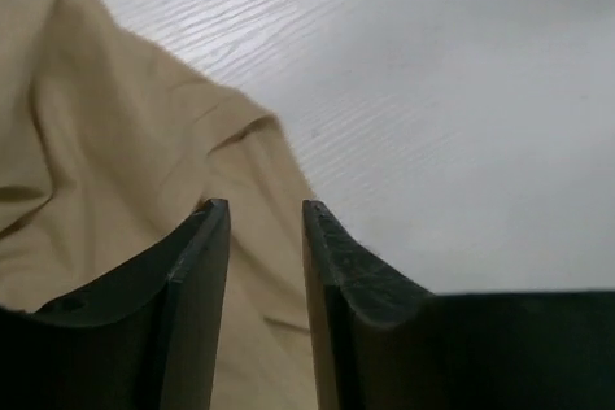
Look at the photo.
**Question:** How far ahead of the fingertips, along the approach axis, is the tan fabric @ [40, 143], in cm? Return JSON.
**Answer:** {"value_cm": 6.3}

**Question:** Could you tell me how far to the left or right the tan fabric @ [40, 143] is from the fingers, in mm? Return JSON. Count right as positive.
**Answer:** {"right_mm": -101}

